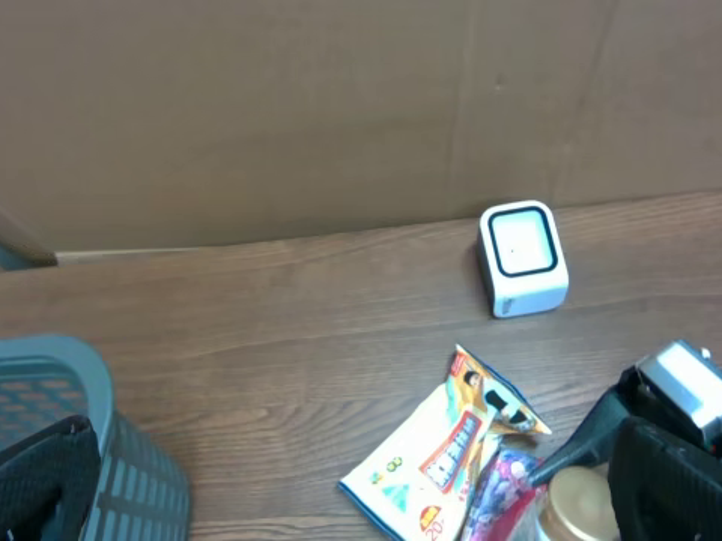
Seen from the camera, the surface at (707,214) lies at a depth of 27.1in.
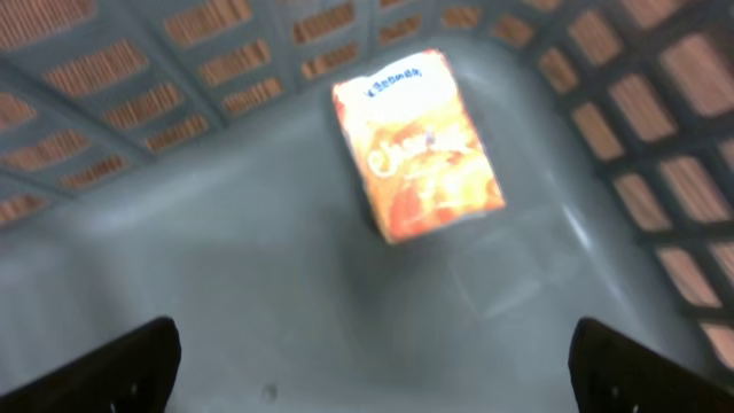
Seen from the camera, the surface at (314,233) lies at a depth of 7.3in.
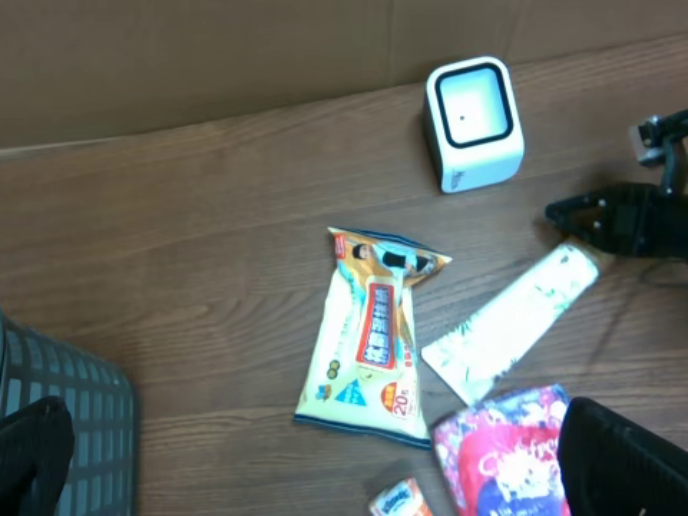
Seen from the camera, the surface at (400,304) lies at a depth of 19.1in.
